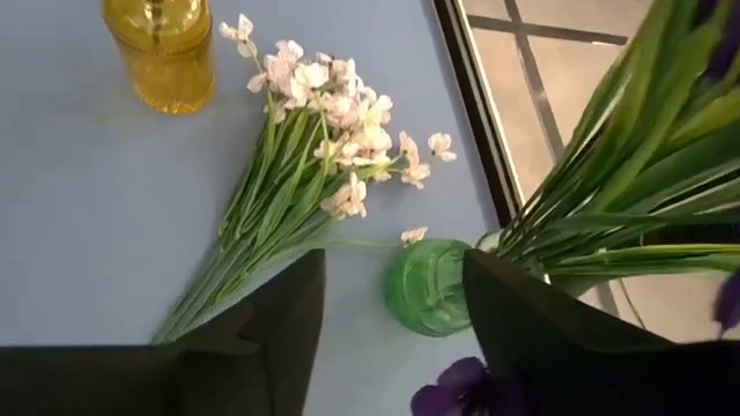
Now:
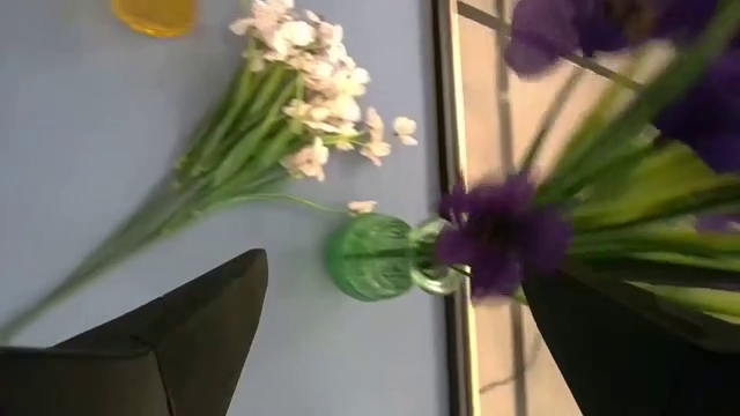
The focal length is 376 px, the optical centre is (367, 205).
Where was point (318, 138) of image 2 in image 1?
[353, 173]
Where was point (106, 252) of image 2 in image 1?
[167, 331]
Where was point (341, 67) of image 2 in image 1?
[362, 99]
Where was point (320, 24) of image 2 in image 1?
[333, 63]
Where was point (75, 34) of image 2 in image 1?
[112, 129]
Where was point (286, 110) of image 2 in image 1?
[315, 153]
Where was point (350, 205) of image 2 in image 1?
[402, 236]
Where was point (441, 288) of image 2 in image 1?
hidden
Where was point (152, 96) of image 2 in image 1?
[187, 170]
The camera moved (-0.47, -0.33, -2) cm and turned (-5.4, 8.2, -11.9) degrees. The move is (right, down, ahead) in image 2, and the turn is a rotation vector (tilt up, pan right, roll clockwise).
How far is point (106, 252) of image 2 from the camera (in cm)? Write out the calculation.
Same point in image 1: (167, 331)
Lens distortion: small
With the camera's turn undone = (167, 331) rotated by (5.4, -8.2, 11.9) degrees = (77, 251)
Parallax in x = 77 - 106 = -29 px
Pixels from centre = 77 - 367 = -290 px
Depth = (focal length × move right - pixels from centre × move ahead) / parallax = (376 × (-0.47) - (-290) × (-2)) / (-29) = (-176.72 - 580) / (-29) = -756.72 / (-29) = 26.1 cm
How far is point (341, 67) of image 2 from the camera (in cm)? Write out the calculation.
Same point in image 1: (362, 99)
Lens distortion: small
With the camera's turn undone = (362, 99) rotated by (5.4, -8.2, 11.9) degrees = (334, 54)
Parallax in y = 54 - 67 = -13 px
Pixels from centre = 54 - 205 = -151 px
Depth = (focal length × move down - pixels from centre × move ahead) / parallax = (376 × (-0.33) - (-151) × (-2)) / (-13) = (-124.08 - 302) / (-13) = -426.08 / (-13) = 32.8 cm
